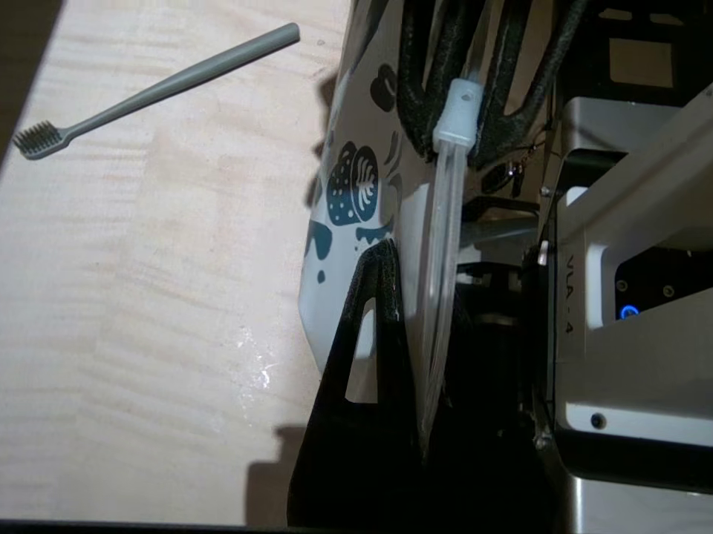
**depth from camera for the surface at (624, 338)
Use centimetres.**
Roughly 28.5 centimetres

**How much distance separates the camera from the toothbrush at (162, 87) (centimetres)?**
Roughly 28.7 centimetres

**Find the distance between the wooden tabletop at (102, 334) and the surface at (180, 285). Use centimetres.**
Roughly 4.6 centimetres

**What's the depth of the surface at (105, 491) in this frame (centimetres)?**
Roughly 22.9 centimetres

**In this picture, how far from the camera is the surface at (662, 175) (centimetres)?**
Roughly 26.6 centimetres

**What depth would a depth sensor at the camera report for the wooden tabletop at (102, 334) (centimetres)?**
Roughly 24.9 centimetres

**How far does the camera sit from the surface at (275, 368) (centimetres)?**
Roughly 25.1 centimetres

